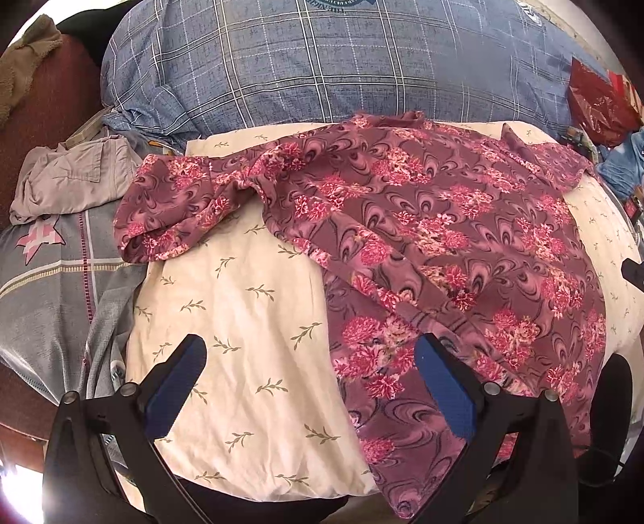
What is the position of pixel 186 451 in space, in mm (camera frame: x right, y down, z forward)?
(-105, 154, 143)

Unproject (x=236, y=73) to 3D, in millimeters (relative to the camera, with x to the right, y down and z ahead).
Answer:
(-143, -363, 348)

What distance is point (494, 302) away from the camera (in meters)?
0.164

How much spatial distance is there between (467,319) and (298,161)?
0.734ft

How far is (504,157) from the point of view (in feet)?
0.883

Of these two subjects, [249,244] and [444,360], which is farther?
[249,244]

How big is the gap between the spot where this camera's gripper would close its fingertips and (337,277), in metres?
0.068

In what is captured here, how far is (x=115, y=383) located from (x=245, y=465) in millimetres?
141

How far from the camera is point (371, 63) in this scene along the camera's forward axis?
34.2 centimetres

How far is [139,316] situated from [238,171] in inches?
7.21

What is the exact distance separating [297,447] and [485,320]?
0.573ft

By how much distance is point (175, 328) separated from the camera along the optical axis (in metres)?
0.203

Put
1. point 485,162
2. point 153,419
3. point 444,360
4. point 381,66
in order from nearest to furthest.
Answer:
point 153,419
point 444,360
point 485,162
point 381,66

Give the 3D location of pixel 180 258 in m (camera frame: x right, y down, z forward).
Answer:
(-0.148, -0.008, 0.250)

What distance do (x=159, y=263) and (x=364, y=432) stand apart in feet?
0.874

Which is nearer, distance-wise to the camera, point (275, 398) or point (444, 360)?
point (444, 360)

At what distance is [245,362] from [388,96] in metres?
0.490

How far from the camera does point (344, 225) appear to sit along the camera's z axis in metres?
0.195

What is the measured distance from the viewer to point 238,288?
216mm

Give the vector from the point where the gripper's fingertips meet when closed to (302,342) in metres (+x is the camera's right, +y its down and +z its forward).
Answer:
(-0.007, 0.024, 0.053)

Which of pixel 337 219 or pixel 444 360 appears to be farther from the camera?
pixel 337 219

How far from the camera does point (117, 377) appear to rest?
6.40 inches

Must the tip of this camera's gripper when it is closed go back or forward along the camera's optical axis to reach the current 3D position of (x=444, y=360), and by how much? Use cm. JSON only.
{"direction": "back", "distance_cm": 4.8}

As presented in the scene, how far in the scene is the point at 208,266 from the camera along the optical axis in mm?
236

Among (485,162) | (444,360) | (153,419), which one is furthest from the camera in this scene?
(485,162)

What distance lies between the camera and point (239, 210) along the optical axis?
0.902 ft

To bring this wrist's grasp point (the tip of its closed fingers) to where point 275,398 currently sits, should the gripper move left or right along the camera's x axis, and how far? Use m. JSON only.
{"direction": "left", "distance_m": 0.027}
